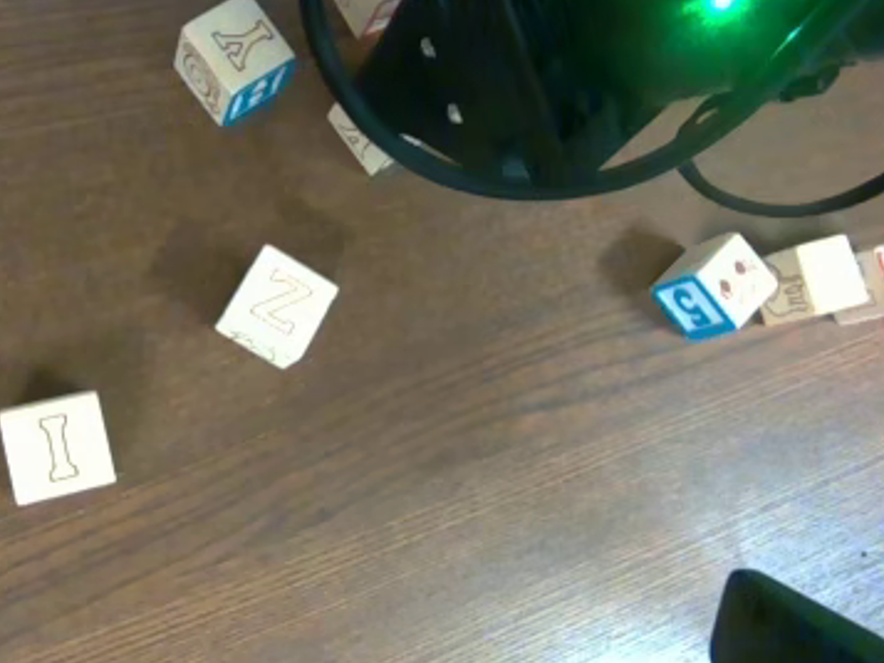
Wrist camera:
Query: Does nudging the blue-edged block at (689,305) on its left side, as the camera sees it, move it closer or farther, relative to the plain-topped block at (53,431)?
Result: farther
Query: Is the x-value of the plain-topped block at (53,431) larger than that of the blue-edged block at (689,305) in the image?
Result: no
